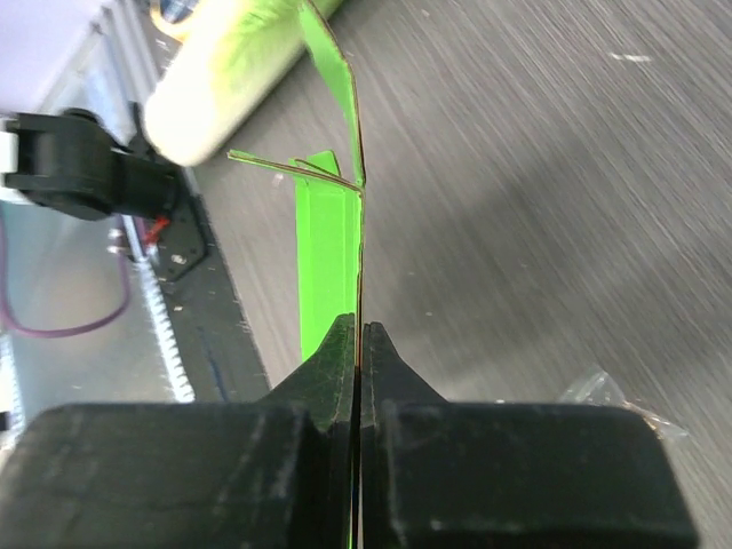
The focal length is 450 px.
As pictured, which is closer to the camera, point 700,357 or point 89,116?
point 700,357

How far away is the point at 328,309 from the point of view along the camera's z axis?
0.716 ft

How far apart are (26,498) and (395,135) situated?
14.25 inches

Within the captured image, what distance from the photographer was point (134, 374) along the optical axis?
52.5cm

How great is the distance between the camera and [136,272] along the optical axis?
534 mm

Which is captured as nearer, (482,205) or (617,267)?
(617,267)

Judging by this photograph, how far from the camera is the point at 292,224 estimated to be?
0.415m

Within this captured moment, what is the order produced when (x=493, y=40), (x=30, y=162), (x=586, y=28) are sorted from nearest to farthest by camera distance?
(x=586, y=28) < (x=493, y=40) < (x=30, y=162)

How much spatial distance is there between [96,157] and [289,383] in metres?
0.401

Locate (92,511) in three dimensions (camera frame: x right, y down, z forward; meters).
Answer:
(-0.019, 0.016, 0.030)

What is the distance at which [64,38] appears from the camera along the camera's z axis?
0.615 meters

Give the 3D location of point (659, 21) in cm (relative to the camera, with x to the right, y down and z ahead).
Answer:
(18.1, -15.7, 27.5)

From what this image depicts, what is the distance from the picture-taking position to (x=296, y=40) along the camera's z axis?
0.388 metres

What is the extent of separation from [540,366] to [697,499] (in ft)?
0.353

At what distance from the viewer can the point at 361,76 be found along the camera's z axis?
38.6 cm

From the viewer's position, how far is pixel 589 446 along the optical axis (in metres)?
0.033

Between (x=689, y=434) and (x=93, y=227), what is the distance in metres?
0.662

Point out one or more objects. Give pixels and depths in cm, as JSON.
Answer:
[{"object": "sheet", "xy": [332, 246], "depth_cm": 20.9}]
